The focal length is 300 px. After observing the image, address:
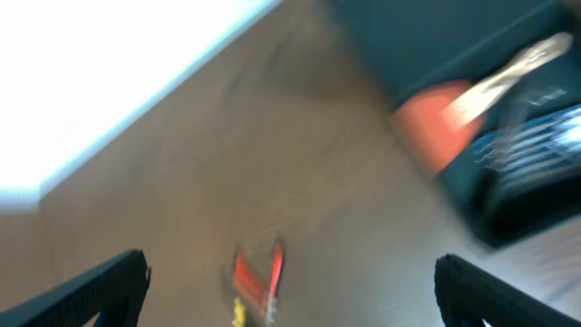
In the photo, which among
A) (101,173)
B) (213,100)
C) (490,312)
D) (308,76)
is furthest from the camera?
(101,173)

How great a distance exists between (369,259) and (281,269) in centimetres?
12.8

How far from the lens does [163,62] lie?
50.7cm

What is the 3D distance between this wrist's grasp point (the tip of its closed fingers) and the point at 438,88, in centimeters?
32.1

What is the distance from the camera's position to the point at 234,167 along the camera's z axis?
0.48 metres

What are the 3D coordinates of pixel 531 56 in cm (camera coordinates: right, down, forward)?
(27.8, -12.5, 33.9)

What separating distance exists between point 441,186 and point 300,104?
0.739ft

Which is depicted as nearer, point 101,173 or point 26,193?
point 101,173

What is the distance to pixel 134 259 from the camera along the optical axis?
8.8 centimetres

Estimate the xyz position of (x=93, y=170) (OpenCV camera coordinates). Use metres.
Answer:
(-0.407, 0.013, 0.596)

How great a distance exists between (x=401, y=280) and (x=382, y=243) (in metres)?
0.05

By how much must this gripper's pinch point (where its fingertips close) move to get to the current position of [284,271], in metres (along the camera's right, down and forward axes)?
(-0.010, 0.122, 0.332)

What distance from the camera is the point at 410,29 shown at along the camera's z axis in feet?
1.31

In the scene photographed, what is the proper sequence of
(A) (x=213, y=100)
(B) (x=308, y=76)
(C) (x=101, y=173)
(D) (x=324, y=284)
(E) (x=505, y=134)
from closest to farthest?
(E) (x=505, y=134)
(D) (x=324, y=284)
(B) (x=308, y=76)
(A) (x=213, y=100)
(C) (x=101, y=173)

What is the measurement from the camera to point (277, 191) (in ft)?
1.46

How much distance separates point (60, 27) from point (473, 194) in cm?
56.3

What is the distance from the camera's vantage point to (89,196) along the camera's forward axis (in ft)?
1.94

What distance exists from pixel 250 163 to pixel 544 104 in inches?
15.20

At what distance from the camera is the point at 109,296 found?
7.7 centimetres

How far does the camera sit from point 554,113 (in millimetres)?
331

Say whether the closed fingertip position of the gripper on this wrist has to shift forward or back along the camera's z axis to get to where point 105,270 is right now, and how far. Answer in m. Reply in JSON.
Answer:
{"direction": "back", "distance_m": 0.020}

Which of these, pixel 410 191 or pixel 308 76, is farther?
pixel 308 76

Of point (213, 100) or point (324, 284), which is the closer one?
point (324, 284)

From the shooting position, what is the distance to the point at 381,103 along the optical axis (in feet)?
1.32

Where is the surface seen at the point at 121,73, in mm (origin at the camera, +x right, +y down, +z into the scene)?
(-285, -151, 487)

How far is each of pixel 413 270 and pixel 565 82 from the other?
27.7cm

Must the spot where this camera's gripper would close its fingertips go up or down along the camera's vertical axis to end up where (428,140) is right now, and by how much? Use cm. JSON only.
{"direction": "up", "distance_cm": 6.3}
